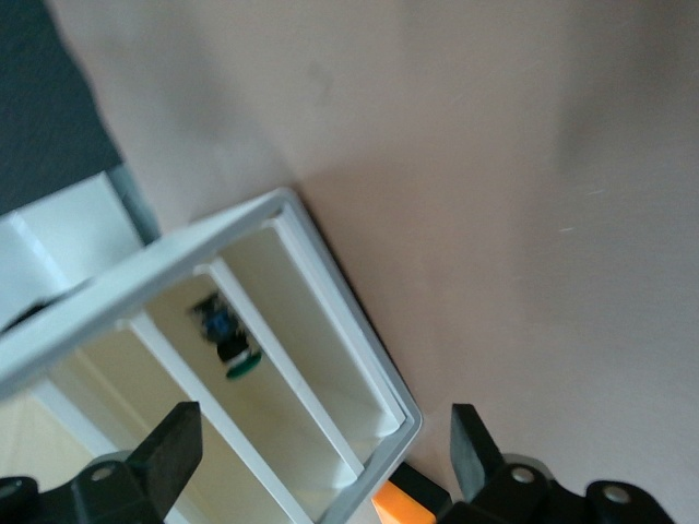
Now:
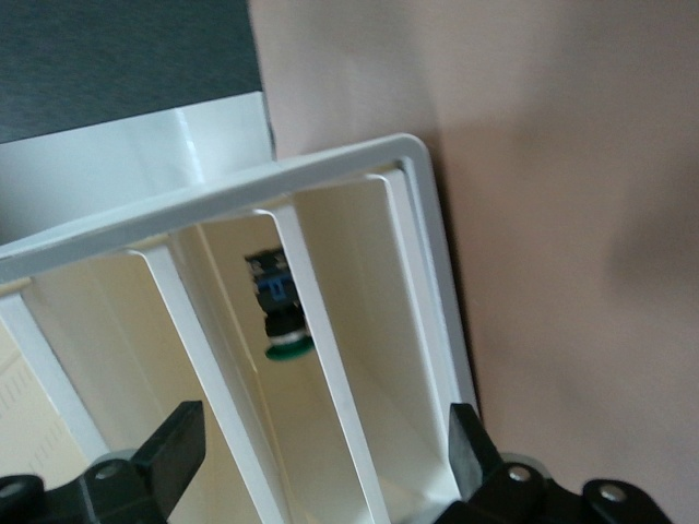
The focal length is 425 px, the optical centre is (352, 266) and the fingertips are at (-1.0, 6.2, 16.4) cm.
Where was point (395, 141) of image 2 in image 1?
[278, 193]
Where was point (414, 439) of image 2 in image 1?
[356, 404]
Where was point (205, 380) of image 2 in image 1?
[195, 398]
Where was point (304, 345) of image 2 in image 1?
[251, 361]
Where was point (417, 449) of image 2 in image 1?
[361, 410]
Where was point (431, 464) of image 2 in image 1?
[375, 415]
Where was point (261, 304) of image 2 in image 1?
[211, 339]
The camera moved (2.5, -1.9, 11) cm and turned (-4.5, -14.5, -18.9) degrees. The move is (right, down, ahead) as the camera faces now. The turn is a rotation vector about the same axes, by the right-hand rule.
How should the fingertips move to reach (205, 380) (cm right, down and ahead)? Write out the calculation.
Match in image 1: (195, 398)
Lens distortion: small
With the camera's turn undone = (195, 398) rotated by (4.5, 14.5, 18.9) degrees = (283, 319)
Parallax in x = 283 - 205 = 78 px
Pixels from centre = 283 - 352 = -69 px
Depth = (focal length * move right - pixels from centre * move ahead) / parallax = (425 * 2.5 - (-69) * 11) / 78 = (1062.5 - (-759)) / 78 = 1821.5 / 78 = 23.4 cm
Right of the camera = (x - centre x) * depth / focal length = (205 - 352) * 23.4 / 425 = -8.1 cm
Down from the camera = (y - centre y) * depth / focal length = (380 - 266) * 23.4 / 425 = 6.3 cm
Offset = (right, down, depth) - fingertips = (-8.1, 6.3, 23.4) - (-1.0, 6.2, 16.4) = (-7.1, 0.1, 7.0) cm
Between the fingers? no
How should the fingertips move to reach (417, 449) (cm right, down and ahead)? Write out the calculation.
Match in image 1: (361, 410)
Lens distortion: small
With the camera's turn undone = (361, 410) rotated by (4.5, 14.5, 18.9) degrees = (425, 390)
Parallax in y = 390 - 449 = -59 px
Pixels from centre = 390 - 266 = 124 px
Depth = (focal length * move down - pixels from centre * move ahead) / parallax = (425 * (-1.9) - 124 * 11) / (-59) = (-807.5 - 1364) / (-59) = -2171.5 / (-59) = 36.8 cm
Right of the camera = (x - centre x) * depth / focal length = (417 - 352) * 36.8 / 425 = 5.6 cm
Down from the camera = (y - centre y) * depth / focal length = (449 - 266) * 36.8 / 425 = 15.8 cm
Offset = (right, down, depth) - fingertips = (5.6, 15.8, 36.8) - (-1.0, 6.2, 16.4) = (6.6, 9.6, 20.4) cm
Between the fingers? no
